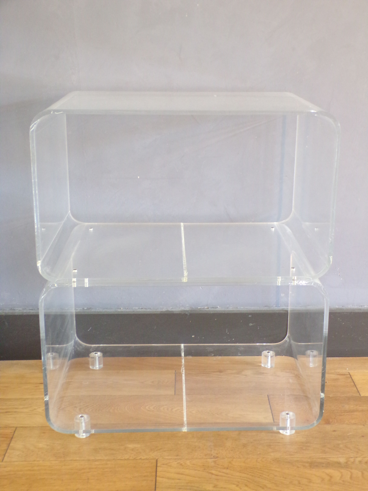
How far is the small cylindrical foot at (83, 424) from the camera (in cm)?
156.9
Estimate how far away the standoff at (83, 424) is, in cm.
156.9
